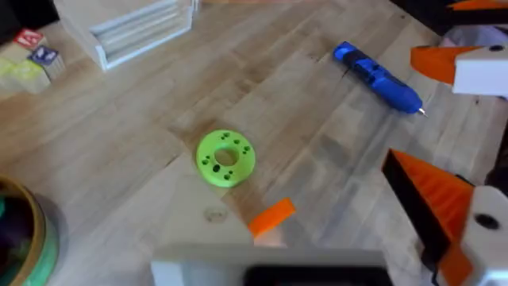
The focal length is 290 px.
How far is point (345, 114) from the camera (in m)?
0.561
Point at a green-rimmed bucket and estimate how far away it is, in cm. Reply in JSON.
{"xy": [23, 233], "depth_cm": 30.2}
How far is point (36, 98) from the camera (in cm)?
43.2
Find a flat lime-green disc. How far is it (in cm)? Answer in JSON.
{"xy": [225, 157], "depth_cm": 45.3}
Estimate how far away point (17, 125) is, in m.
0.408
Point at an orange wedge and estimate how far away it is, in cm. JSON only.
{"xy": [272, 216], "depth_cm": 35.9}
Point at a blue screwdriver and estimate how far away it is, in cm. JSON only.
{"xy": [377, 75], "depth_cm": 58.1}
